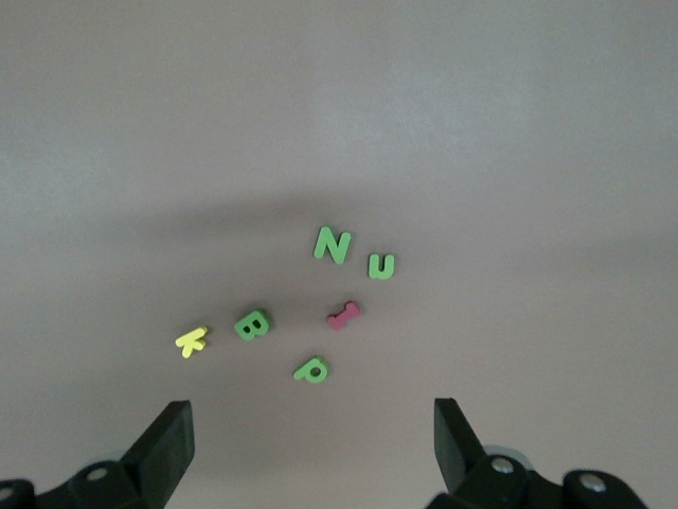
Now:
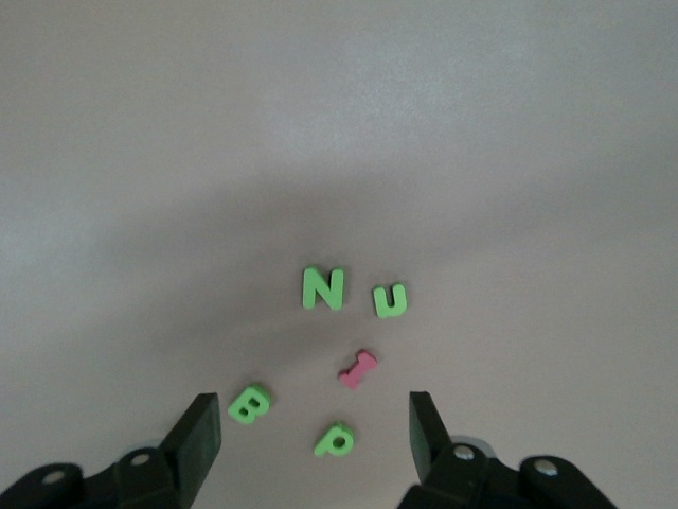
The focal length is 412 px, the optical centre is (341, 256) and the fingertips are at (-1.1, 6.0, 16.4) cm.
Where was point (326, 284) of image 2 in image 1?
[335, 242]
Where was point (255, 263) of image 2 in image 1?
[284, 214]
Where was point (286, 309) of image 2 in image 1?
[299, 255]
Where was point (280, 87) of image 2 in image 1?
[336, 86]
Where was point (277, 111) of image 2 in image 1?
[329, 103]
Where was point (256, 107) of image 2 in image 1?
[315, 97]
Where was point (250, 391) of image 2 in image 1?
[256, 314]
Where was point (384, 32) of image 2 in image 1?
[421, 63]
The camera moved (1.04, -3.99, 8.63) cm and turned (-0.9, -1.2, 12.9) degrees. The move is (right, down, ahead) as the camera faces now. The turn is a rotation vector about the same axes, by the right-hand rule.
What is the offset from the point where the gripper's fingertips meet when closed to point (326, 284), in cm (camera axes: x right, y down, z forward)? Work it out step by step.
Same point in image 1: (335, 242)
Lens distortion: small
Without the rotation = (335, 242) rotated by (0.9, 1.2, -12.9) degrees = (340, 236)
Disparity in y = 236 − 284 = -48 px
Pixels from centre = 236 − 256 = -20 px
Depth = (focal length × move down − pixels from centre × move ahead) ÷ disparity = (412 × (-3.99) − (-20) × 8.63) ÷ (-48) = (-1643.88 − (-172.6)) ÷ (-48) = -1471.28 ÷ (-48) = 30.7 cm
Right of the camera = (x − centre x) × depth ÷ focal length = (326 − 341) × 30.7 ÷ 412 = -1.1 cm
Down from the camera = (y − centre y) × depth ÷ focal length = (284 − 256) × 30.7 ÷ 412 = 2.1 cm
Offset = (right, down, depth) − fingertips = (-1.1, 2.1, 30.7) − (-1.1, 6.0, 16.4) = (0.0, -3.9, 14.3) cm
Between the fingers? no
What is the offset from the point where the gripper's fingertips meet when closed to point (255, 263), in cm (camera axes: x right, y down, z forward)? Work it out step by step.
Same point in image 1: (284, 214)
Lens distortion: small
Without the rotation = (284, 214) rotated by (0.9, 1.2, -12.9) degrees = (284, 220)
Disparity in y = 220 − 263 = -43 px
Pixels from centre = 220 − 256 = -36 px
Depth = (focal length × move down − pixels from centre × move ahead) ÷ disparity = (412 × (-3.99) − (-36) × 8.63) ÷ (-43) = (-1643.88 − (-310.68)) ÷ (-43) = -1333.2 ÷ (-43) = 31.0 cm
Right of the camera = (x − centre x) × depth ÷ focal length = (255 − 341) × 31.0 ÷ 412 = -6.5 cm
Down from the camera = (y − centre y) × depth ÷ focal length = (263 − 256) × 31.0 ÷ 412 = 0.5 cm
Offset = (right, down, depth) − fingertips = (-6.5, 0.5, 31.0) − (-1.1, 6.0, 16.4) = (-5.4, -5.5, 14.6) cm
Between the fingers? no
